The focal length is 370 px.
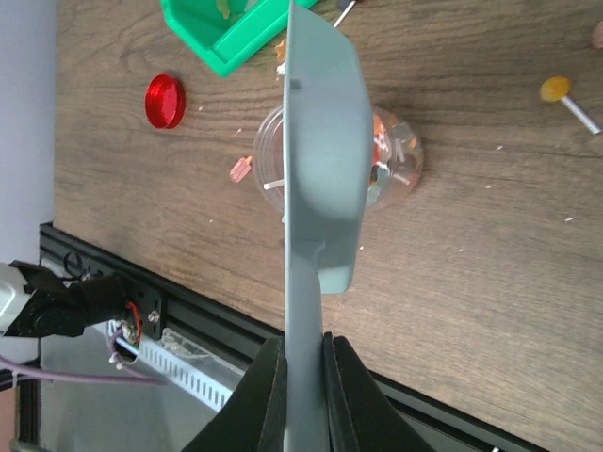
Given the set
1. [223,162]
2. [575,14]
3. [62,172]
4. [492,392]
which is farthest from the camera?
[62,172]

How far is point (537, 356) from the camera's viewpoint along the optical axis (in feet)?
0.81

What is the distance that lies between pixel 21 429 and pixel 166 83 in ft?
2.89

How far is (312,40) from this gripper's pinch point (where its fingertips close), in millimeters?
93

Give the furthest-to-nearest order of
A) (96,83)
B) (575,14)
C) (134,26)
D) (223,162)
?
(96,83)
(134,26)
(223,162)
(575,14)

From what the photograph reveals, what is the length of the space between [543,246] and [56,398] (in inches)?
33.97

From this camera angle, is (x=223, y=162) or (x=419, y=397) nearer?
(x=419, y=397)

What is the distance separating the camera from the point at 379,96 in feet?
0.98

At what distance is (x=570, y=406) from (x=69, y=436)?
810 mm

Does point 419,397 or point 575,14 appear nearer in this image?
point 575,14

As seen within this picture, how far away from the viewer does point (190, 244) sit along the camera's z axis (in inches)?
17.66

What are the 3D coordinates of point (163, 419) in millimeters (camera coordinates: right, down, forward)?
(-189, 270, 507)

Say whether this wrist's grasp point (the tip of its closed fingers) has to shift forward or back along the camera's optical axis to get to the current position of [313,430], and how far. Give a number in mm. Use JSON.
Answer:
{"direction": "back", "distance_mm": 21}

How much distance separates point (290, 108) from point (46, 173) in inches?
30.15

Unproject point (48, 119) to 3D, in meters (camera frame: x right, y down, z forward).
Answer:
(-0.463, -0.197, 0.670)

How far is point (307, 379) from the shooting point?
0.260ft

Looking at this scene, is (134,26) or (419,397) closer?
(419,397)

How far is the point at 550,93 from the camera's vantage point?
0.739 ft

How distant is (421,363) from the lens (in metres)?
0.29

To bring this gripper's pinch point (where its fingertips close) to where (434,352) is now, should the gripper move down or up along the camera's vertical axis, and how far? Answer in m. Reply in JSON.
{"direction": "down", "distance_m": 0.066}

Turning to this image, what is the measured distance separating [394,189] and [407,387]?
0.17m

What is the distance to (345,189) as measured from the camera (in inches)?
3.85

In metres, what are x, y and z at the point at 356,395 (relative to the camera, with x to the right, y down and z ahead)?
(0.010, 0.029, 0.063)

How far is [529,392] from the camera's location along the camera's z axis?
0.827ft

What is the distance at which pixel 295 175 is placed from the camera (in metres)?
0.09

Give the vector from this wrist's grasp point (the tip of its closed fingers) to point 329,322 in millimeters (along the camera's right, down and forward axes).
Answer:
(26, 56, 248)
